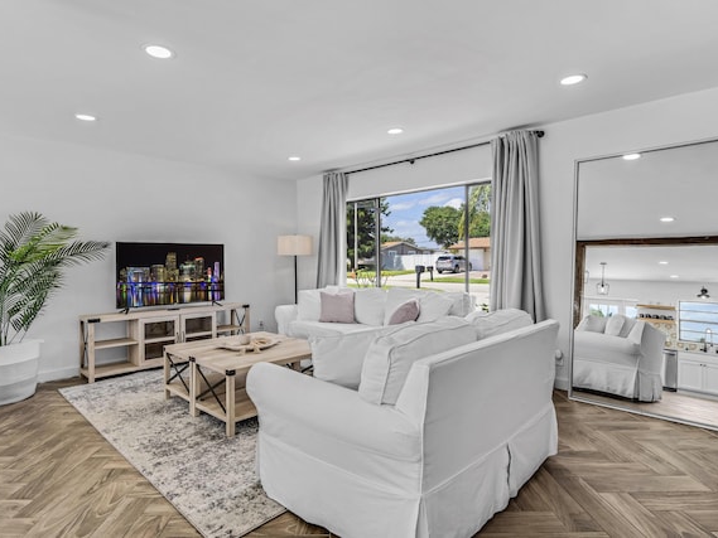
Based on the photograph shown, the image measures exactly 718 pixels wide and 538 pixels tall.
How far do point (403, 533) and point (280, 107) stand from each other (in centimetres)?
300

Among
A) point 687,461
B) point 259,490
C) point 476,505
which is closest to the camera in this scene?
point 476,505

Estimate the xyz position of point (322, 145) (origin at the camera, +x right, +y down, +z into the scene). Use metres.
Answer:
(-0.40, -1.34, 4.53)

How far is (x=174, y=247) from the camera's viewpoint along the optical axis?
4.90 m

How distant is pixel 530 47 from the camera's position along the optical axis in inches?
96.9

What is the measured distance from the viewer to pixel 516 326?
2.42 metres

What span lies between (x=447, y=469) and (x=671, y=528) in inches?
46.4

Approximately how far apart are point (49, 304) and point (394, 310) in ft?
11.7

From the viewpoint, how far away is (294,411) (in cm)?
191

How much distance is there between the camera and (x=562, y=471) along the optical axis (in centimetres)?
246

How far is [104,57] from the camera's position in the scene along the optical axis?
246 centimetres

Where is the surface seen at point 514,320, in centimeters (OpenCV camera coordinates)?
(89, 30, 243)

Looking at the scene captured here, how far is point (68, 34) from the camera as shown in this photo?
2213 mm

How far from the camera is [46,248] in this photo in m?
3.83

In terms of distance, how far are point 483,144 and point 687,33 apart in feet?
6.85

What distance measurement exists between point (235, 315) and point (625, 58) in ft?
15.6

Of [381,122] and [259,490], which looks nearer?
[259,490]

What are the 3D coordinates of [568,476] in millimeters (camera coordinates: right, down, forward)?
(1177, 1173, 2405)

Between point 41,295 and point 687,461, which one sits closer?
point 687,461

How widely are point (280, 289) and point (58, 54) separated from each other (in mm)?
4244

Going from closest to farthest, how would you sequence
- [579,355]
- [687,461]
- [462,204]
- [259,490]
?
[259,490] < [687,461] < [579,355] < [462,204]

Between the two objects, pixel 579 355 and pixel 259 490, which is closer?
pixel 259 490

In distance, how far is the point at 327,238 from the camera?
5.93 m
